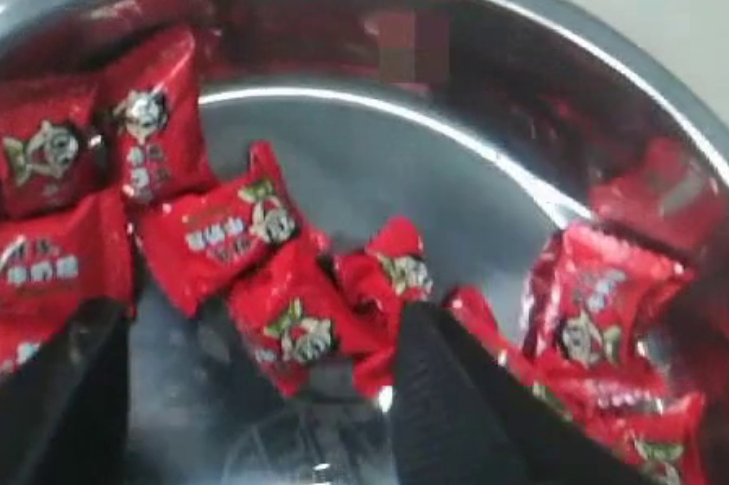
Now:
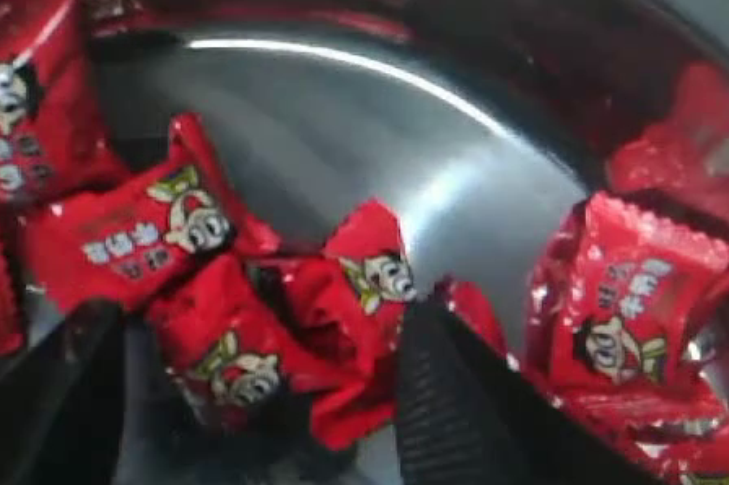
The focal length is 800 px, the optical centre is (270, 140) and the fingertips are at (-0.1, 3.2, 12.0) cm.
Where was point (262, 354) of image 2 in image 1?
[320, 318]
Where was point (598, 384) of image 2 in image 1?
[572, 370]
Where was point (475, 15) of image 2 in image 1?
[480, 76]
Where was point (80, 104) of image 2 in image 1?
[193, 126]
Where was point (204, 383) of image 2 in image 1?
[276, 340]
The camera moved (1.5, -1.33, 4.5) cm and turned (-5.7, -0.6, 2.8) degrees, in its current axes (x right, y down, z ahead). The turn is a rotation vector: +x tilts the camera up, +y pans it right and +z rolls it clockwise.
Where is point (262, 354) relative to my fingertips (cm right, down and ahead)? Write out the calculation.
Match in image 1: (320, 318)
Lens distortion: small
Corrected for the turn = (320, 318) rotated by (5.7, 0.6, -2.8) degrees = (334, 233)
Disparity in y = 233 - 354 = -121 px
Pixels from centre = 233 - 140 = 93 px
Depth = (focal length * move down - pixels from centre * move ahead) / disparity = (800 * (-1.33) - 93 * 4.5) / (-121) = (-1064 - 418.5) / (-121) = -1482.5 / (-121) = 12.3 cm
Right of the camera = (x - centre x) * depth / focal length = (262 - 270) * 12.3 / 800 = -0.1 cm
Down from the camera = (y - centre y) * depth / focal length = (354 - 140) * 12.3 / 800 = 3.3 cm
From the fingertips = (right, down, depth) - fingertips = (-0.1, 3.3, 12.3) - (-0.1, 3.2, 12.0) = (0.0, 0.1, 0.3) cm
Between the fingers? yes
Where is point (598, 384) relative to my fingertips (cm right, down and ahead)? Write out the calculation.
Match in image 1: (572, 370)
Lens distortion: small
Corrected for the turn = (572, 370) rotated by (5.7, 0.6, -2.8) degrees = (584, 272)
Disparity in y = 272 - 384 = -112 px
Pixels from centre = 272 - 140 = 132 px
Depth = (focal length * move down - pixels from centre * move ahead) / disparity = (800 * (-1.33) - 132 * 4.5) / (-112) = (-1064 - 594) / (-112) = -1658 / (-112) = 14.8 cm
Right of the camera ~ 5.9 cm
Down from the camera ~ 4.4 cm
From the fingertips = (right, down, depth) - fingertips = (5.9, 4.4, 14.8) - (-0.1, 3.2, 12.0) = (6.0, 1.2, 2.8) cm
Between the fingers? no
